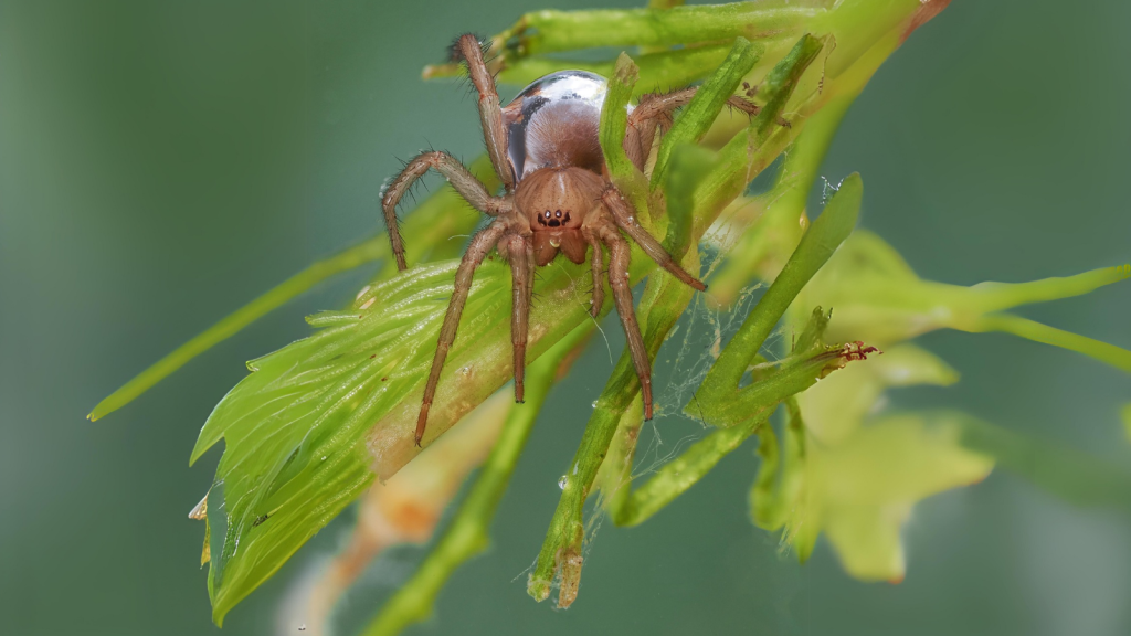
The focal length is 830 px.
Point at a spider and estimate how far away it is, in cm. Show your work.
Pixel: (548, 200)
Opposite edges: (517, 401), (574, 72)
Apparent size = √((574 − 517)² + (401 − 72)²) = 334 px
True size ≈ 1.7 cm
Distance from the camera = focal length × true size ÷ apparent size = 830 × 1.7 ÷ 334 = 4.2 cm
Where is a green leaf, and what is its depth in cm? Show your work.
Pixel: (885, 487)
Opposite edges: (828, 537), (957, 421)
Apparent size = √((957 − 828)² + (537 − 421)²) = 173 px
True size ≈ 1.1 cm
Distance from the camera = focal length × true size ÷ apparent size = 830 × 1.1 ÷ 173 = 5.3 cm
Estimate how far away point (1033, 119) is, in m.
0.044
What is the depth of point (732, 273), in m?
0.050
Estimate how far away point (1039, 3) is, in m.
0.044
